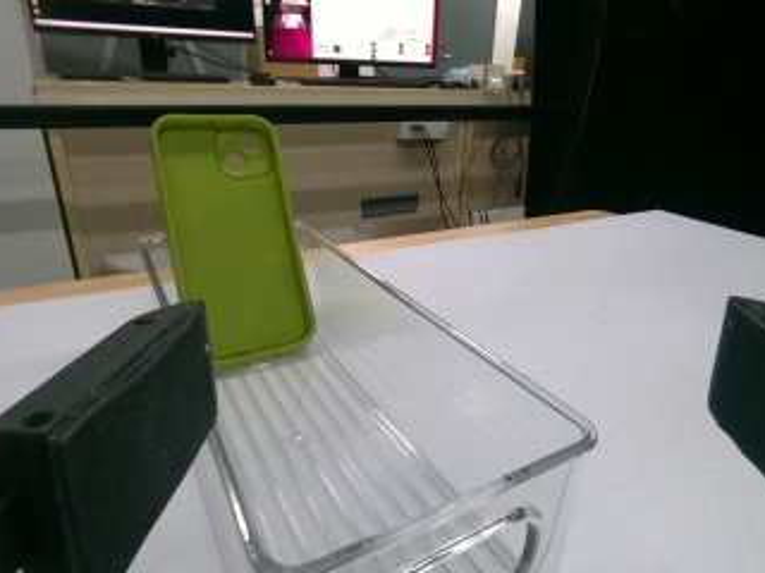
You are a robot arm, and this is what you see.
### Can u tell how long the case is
approximately 15.5 centimeters

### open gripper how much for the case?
approximately 7.5 centimeters

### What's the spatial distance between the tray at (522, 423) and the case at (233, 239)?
approximately 22.0 centimeters

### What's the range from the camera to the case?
approximately 32.1 centimeters

